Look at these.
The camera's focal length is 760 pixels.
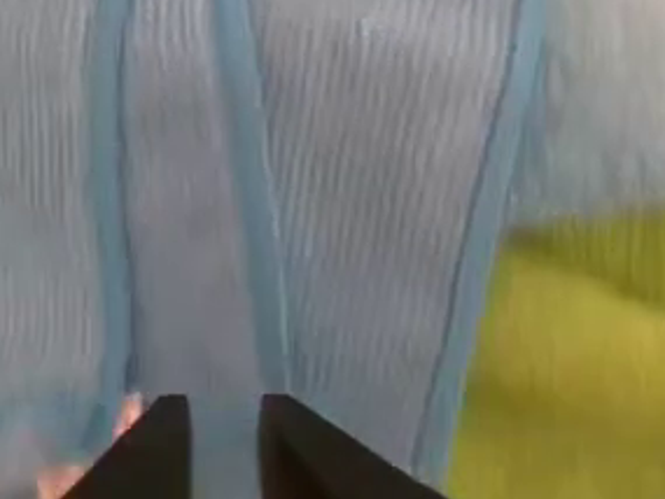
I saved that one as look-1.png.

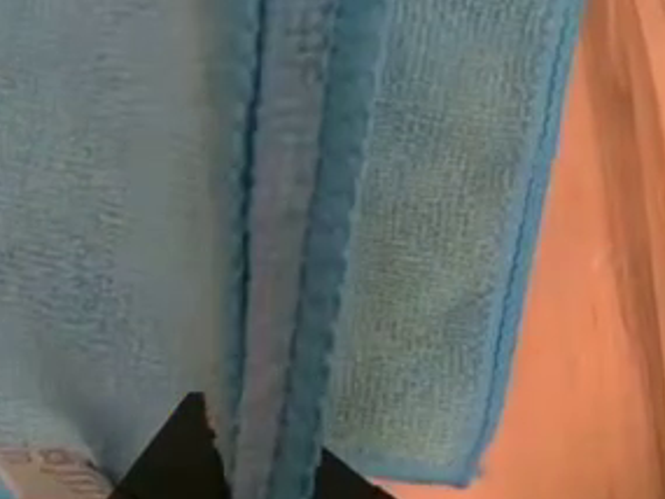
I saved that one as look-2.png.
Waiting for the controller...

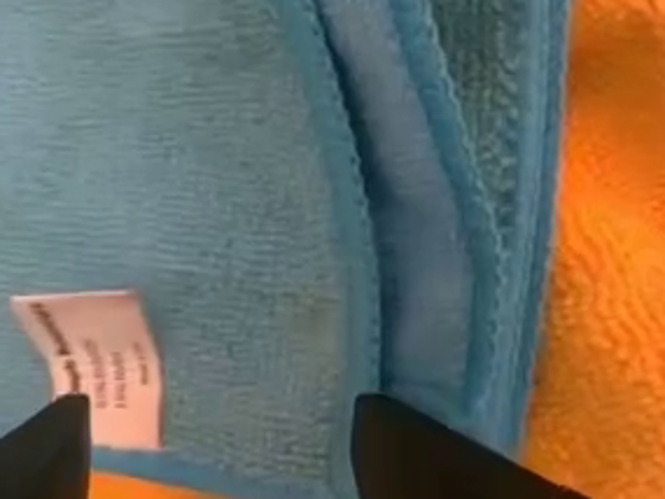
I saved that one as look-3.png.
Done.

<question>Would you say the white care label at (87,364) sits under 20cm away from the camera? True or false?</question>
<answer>true</answer>
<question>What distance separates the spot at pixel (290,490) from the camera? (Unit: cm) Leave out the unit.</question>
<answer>12.2</answer>
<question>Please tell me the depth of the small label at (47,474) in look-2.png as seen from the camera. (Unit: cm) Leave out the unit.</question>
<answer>12.6</answer>
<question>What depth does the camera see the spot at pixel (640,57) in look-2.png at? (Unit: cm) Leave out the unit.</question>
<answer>18.5</answer>
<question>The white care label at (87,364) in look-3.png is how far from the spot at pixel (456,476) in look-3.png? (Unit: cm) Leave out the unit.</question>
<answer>7.1</answer>
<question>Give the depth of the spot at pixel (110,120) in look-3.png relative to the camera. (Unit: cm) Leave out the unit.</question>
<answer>13.0</answer>
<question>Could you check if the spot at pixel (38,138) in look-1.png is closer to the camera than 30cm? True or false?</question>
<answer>true</answer>
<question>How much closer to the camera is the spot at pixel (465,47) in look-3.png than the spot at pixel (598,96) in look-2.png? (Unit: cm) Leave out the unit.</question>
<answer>7.1</answer>
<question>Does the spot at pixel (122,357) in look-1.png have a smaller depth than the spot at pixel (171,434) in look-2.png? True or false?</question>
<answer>false</answer>
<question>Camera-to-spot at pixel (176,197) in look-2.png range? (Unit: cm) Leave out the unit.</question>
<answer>12.3</answer>
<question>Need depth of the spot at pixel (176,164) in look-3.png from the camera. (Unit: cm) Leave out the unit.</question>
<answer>12.6</answer>
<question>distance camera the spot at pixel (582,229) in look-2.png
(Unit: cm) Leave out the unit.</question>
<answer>18.9</answer>
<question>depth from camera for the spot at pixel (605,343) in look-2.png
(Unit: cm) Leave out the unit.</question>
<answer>19.4</answer>
